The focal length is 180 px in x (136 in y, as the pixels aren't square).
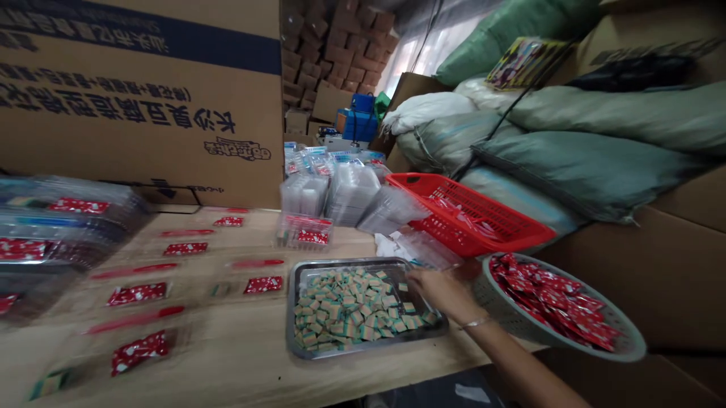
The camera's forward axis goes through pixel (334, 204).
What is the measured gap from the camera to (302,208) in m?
0.501

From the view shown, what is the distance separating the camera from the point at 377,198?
52.0cm

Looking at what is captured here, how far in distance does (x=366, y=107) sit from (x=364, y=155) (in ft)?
2.994

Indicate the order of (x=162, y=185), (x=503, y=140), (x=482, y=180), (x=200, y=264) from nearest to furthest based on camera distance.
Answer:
(x=200, y=264) → (x=162, y=185) → (x=503, y=140) → (x=482, y=180)

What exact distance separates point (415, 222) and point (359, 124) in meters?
1.316

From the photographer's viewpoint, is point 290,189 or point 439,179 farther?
point 439,179

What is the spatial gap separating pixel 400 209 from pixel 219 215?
52.4 centimetres

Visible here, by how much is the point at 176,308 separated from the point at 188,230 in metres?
0.246

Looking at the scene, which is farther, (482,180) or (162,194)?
(482,180)

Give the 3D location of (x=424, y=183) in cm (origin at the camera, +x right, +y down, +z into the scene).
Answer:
(39.6, -12.5, 79.4)

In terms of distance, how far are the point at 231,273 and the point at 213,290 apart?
0.047 m

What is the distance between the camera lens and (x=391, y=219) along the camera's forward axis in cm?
51.7

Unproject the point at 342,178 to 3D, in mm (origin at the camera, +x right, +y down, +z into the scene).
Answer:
(19, -92, 471)

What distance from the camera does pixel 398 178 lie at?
69.5 centimetres

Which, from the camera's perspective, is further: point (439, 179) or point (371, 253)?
point (439, 179)

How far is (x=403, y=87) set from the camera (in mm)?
1115

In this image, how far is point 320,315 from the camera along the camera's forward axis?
1.083 ft

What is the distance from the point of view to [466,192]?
0.730 m

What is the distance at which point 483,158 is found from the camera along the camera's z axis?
2.358 feet

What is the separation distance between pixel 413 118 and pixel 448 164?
1.487 ft

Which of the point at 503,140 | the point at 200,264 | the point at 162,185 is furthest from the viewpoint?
the point at 503,140

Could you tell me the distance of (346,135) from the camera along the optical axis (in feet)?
5.210

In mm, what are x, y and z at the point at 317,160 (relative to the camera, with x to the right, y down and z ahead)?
(-82, -279, 842)
